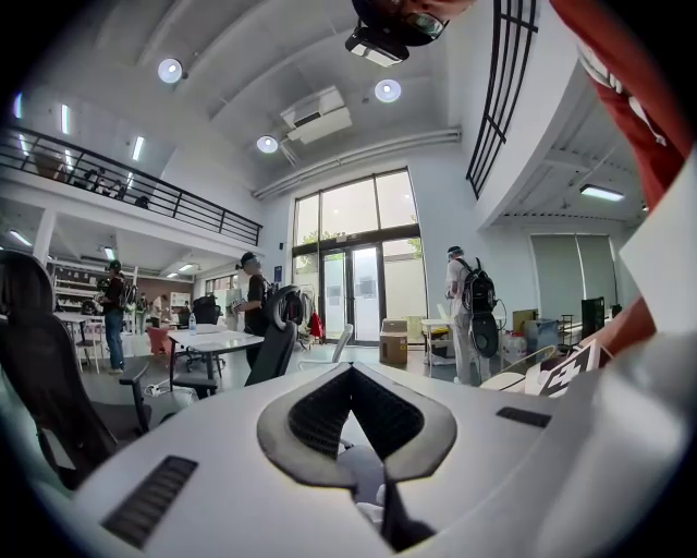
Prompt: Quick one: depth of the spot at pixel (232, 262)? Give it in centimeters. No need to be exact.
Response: About 475 centimeters.

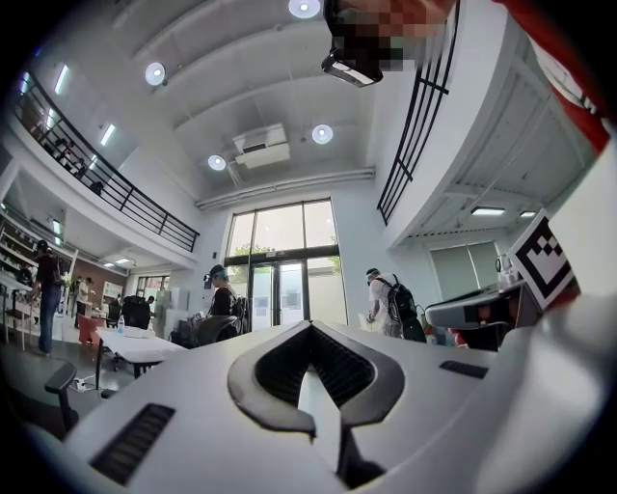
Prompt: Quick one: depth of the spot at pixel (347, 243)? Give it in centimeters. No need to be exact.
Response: About 365 centimeters.

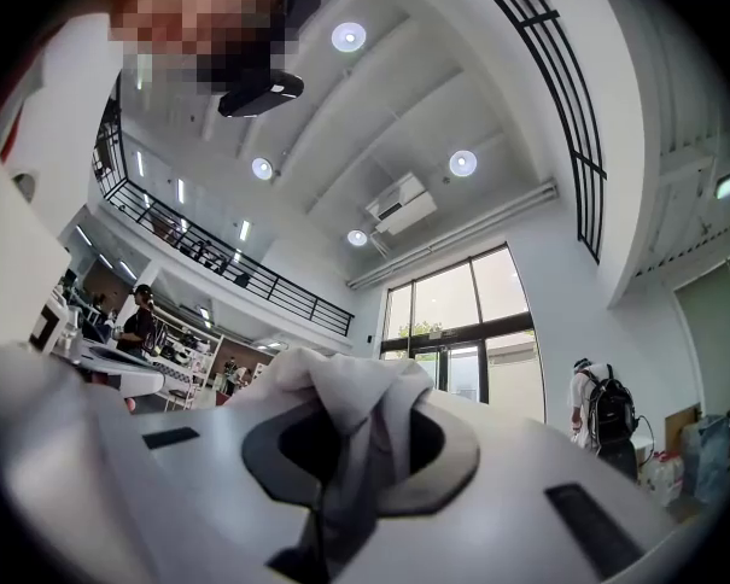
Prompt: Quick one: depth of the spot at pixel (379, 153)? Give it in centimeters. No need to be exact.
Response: About 366 centimeters.

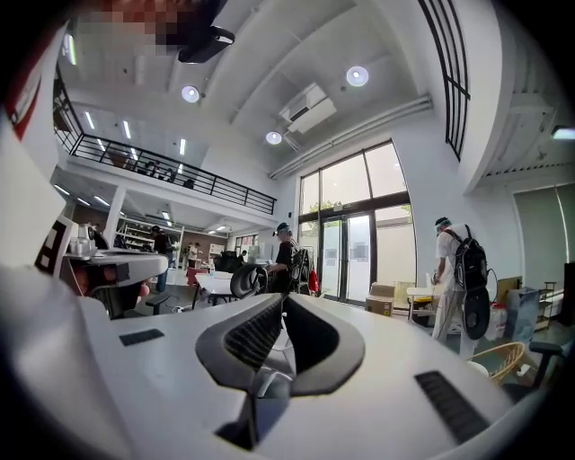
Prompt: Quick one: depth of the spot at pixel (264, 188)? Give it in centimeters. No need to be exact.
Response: About 566 centimeters.

